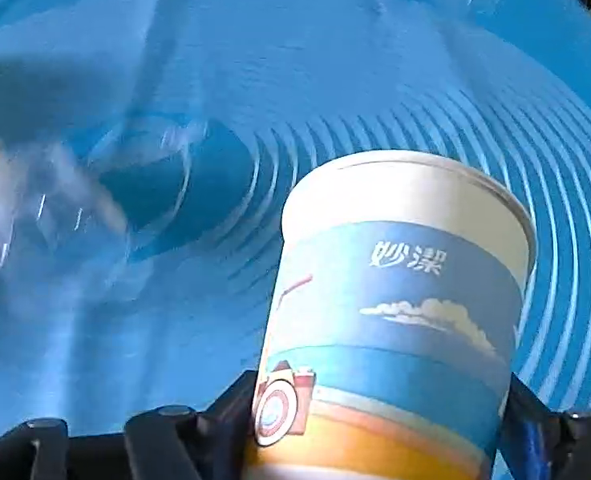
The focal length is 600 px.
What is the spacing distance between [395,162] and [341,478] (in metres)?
0.065

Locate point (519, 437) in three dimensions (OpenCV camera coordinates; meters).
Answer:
(0.043, 0.040, 0.108)

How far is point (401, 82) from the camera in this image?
0.338 m

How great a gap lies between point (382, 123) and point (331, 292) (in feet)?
0.686

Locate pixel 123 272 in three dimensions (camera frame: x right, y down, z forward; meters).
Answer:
(-0.072, 0.013, 0.243)

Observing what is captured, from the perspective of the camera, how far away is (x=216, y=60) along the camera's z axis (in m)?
0.364

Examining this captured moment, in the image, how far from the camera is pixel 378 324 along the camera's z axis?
0.353 ft

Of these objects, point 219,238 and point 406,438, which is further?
point 219,238

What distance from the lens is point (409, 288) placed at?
11.0 cm

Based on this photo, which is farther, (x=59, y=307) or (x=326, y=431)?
(x=59, y=307)

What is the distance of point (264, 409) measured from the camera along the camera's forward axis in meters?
0.112

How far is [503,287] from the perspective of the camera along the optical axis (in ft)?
0.388

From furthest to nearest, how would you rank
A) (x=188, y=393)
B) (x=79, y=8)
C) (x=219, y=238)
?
(x=79, y=8)
(x=219, y=238)
(x=188, y=393)

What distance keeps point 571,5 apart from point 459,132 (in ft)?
0.769

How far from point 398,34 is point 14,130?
0.836 ft

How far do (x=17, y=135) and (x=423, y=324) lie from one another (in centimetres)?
29.2

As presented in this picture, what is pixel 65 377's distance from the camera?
20.7 cm

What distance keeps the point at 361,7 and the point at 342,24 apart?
0.034 meters

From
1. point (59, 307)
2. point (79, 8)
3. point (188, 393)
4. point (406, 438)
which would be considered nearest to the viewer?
point (406, 438)

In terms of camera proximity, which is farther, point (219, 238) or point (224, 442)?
point (219, 238)

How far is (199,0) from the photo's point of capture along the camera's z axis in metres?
0.435

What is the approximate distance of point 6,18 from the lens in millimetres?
447

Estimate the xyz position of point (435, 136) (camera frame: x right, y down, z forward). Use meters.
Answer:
(0.071, -0.053, 0.298)
